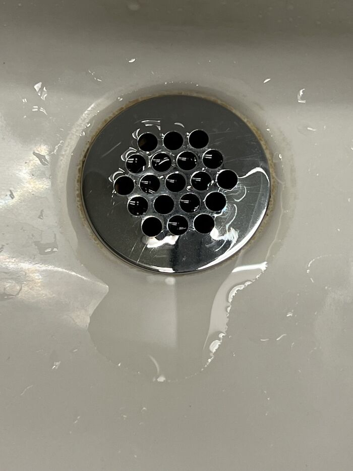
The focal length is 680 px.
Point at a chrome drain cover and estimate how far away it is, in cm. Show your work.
Position in the image: (175, 184)
Endpoints: (81, 195), (269, 173)
Span in the image = sqrt((269 - 81)**2 + (195 - 173)**2) = 189 px
True span ~ 5.8 cm
Distance = focal length * true span / span in the image = 680 * 5.8 / 189 = 20.9 cm
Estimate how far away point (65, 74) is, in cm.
21.0
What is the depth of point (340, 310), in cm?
19.8
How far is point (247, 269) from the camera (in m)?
0.203
